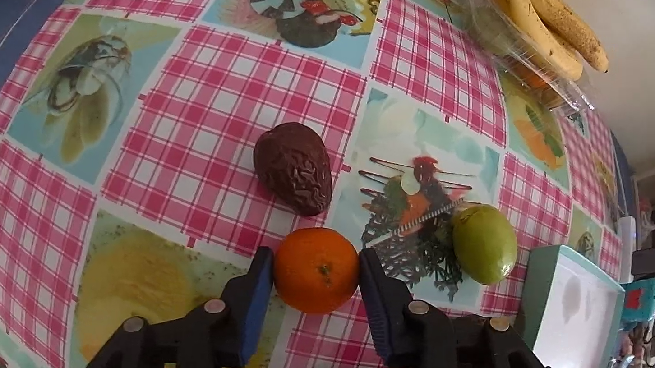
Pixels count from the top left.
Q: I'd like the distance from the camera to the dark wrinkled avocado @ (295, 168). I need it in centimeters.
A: 11.6 centimeters
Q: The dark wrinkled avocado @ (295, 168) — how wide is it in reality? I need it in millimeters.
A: 33 millimeters
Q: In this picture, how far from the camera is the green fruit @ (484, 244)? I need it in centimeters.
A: 12.3 centimeters
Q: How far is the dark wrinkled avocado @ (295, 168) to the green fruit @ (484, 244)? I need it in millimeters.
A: 105 millimeters
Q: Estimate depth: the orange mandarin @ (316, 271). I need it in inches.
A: 4.1 inches
